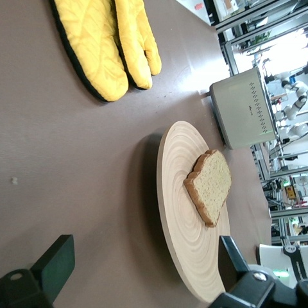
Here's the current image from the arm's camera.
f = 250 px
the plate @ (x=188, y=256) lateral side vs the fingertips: right
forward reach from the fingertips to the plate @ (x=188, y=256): 21 centimeters
